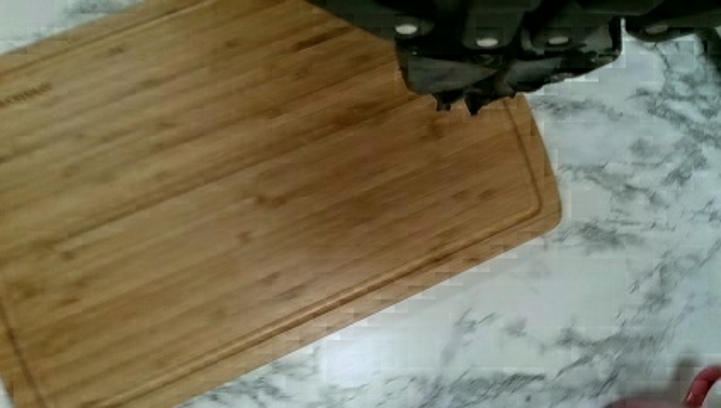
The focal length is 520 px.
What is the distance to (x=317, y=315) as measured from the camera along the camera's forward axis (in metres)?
0.37

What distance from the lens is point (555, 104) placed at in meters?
0.43

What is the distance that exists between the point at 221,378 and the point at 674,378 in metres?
0.34

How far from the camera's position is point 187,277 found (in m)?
0.37

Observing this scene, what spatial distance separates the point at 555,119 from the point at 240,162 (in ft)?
0.83

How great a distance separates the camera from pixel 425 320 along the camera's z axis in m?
0.39

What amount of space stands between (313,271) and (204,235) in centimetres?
8.2

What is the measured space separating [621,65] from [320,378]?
1.161 ft

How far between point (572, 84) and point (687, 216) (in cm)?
14.1

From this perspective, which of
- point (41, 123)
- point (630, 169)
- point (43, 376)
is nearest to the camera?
point (43, 376)

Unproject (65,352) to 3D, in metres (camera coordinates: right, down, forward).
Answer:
(-0.205, 0.104, 0.355)

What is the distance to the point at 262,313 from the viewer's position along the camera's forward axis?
36.9 cm

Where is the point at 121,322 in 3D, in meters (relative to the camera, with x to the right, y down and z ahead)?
(-0.169, 0.085, 0.361)

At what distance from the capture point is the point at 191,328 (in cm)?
36.3

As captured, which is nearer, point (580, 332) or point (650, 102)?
point (580, 332)

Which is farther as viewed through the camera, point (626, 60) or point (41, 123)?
point (626, 60)

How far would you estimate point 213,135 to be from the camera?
1.291ft

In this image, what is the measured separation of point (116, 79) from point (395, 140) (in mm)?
217

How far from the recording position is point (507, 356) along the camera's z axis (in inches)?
15.40

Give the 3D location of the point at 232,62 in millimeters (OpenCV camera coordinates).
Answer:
(-106, -106, 408)

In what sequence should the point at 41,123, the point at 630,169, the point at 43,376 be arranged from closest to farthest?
the point at 43,376
the point at 41,123
the point at 630,169

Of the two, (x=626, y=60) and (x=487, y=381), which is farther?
(x=626, y=60)

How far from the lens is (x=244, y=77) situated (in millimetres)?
406
